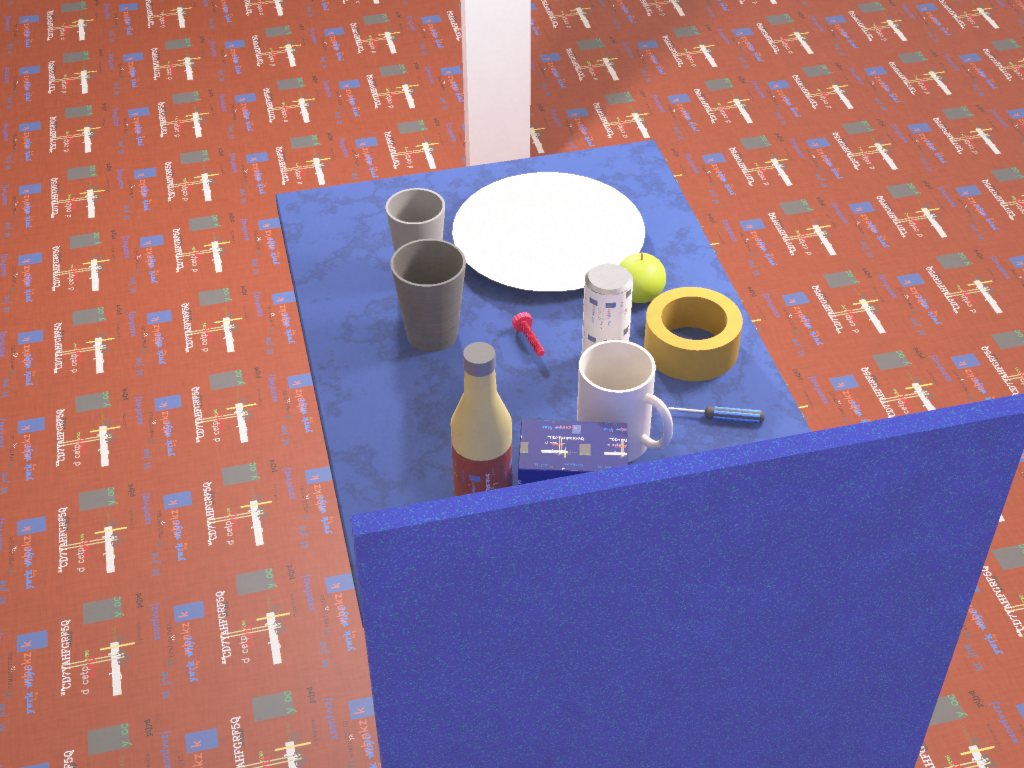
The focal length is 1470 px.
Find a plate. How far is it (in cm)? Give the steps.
Position in the image: (546, 230)
Opposite edges: (453, 231), (644, 231)
Size in the image = 644 - 453 = 191 px
True size ≈ 24.1 cm
Depth = focal length · true size / size in the image = 1470 · 24.1 / 191 = 185.5 cm
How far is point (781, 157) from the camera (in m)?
3.25
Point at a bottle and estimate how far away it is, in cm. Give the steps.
Position in the image: (480, 427)
Opposite edges: (451, 419), (510, 419)
Size in the image = 510 - 451 = 59 px
True size ≈ 5.7 cm
Depth = focal length · true size / size in the image = 1470 · 5.7 / 59 = 142.0 cm
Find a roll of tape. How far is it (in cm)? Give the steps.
Position in the image: (695, 314)
Opposite edges: (645, 330), (739, 337)
Size in the image = √((739 - 645)² + (337 - 330)²) = 94 px
True size ≈ 10.7 cm
Depth = focal length · true size / size in the image = 1470 · 10.7 / 94 = 167.3 cm
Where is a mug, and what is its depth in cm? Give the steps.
Position in the image: (622, 406)
Opposite edges: (577, 413), (653, 390)
Size in the image = √((653 - 577)² + (413 - 390)²) = 79 px
True size ≈ 8.7 cm
Depth = focal length · true size / size in the image = 1470 · 8.7 / 79 = 161.9 cm
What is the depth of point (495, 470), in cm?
145.0
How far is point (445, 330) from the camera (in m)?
1.70
